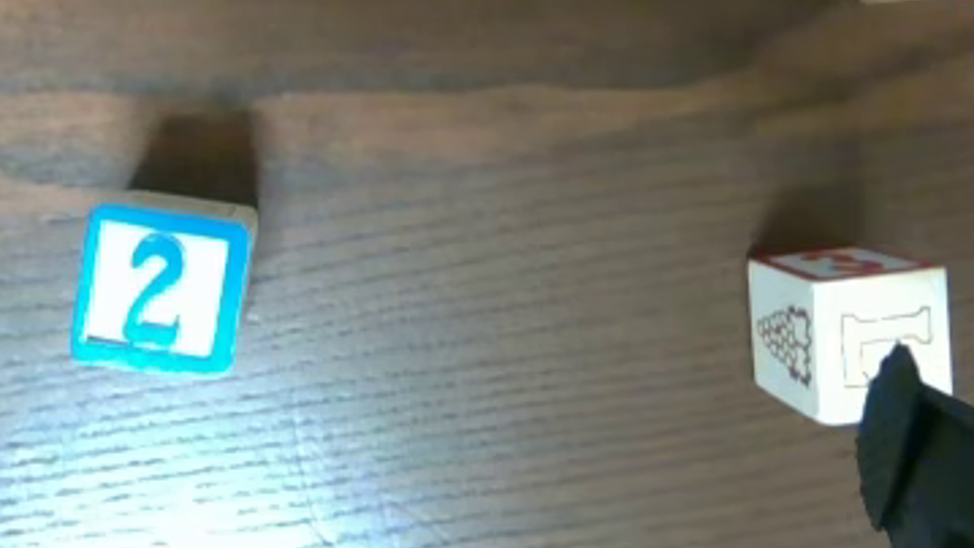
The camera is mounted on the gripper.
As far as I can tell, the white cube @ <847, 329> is 17.9 cm from the camera.
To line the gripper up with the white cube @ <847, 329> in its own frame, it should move 9.1 cm to the right and 3.4 cm down.
